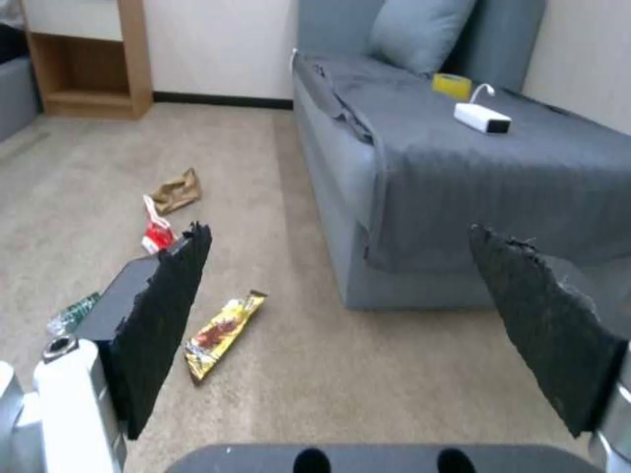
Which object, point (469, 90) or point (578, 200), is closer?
point (578, 200)

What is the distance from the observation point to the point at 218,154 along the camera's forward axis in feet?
4.51

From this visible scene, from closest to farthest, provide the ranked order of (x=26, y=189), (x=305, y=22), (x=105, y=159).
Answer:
(x=26, y=189), (x=105, y=159), (x=305, y=22)

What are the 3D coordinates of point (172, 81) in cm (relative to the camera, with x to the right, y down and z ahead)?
(-84.0, -68.5, 186.2)

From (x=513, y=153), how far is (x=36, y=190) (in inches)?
52.91

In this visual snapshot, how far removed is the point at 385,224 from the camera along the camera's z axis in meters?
0.58

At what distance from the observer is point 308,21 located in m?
1.72

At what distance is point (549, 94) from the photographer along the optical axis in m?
1.09

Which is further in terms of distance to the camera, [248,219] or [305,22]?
[305,22]

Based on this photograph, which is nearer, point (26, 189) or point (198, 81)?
point (26, 189)

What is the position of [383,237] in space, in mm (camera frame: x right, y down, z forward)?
(123, 0, 589)

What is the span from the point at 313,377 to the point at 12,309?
24.83 inches

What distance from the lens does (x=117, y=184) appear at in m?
1.10

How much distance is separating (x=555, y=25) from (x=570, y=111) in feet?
0.79

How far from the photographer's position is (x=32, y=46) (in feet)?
4.67

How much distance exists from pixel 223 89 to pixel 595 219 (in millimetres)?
1812

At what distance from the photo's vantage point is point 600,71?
36.86 inches

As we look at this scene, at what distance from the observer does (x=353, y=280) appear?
719 mm

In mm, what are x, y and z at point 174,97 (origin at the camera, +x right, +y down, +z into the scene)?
(-842, -623, 1894)

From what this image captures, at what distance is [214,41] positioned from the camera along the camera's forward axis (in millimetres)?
1823

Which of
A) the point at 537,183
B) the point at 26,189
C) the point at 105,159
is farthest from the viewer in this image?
the point at 105,159

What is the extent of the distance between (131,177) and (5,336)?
0.62m

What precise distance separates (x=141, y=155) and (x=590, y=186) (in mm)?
1435
